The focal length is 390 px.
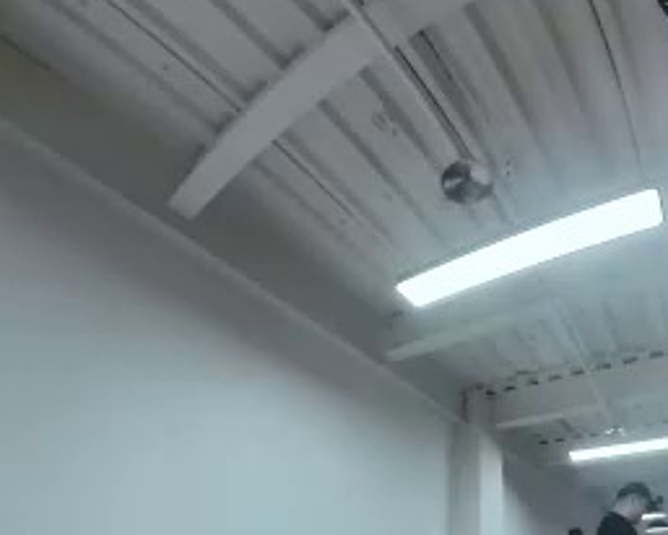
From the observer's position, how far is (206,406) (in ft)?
6.157

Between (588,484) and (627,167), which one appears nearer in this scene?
(627,167)

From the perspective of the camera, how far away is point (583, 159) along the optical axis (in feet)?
5.389

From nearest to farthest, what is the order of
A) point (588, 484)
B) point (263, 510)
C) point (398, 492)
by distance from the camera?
1. point (263, 510)
2. point (398, 492)
3. point (588, 484)

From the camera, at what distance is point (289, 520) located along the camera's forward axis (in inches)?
72.16

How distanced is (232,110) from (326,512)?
2126 millimetres

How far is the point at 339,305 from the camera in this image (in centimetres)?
256.5

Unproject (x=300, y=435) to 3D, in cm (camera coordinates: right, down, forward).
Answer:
(-22.7, 92.0, 213.1)

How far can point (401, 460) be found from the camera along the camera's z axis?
2.556 metres

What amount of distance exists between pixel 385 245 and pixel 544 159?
98.4 centimetres

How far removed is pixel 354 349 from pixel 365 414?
0.454m

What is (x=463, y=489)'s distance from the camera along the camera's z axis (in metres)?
2.813

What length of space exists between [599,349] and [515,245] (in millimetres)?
1906

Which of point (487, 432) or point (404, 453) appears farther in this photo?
point (487, 432)

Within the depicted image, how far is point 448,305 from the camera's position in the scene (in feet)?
8.216

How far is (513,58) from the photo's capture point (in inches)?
57.77

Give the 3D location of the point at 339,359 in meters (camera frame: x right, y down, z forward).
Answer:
(0.021, 0.588, 2.564)

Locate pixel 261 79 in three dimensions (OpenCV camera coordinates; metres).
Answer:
(-0.329, -0.809, 1.796)

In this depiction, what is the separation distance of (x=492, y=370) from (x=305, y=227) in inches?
77.63

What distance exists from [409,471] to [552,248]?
6.626 ft

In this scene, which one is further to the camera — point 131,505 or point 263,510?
point 263,510

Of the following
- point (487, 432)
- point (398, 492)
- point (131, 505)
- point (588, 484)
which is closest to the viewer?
point (131, 505)

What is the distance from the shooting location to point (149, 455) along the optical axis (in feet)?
5.255
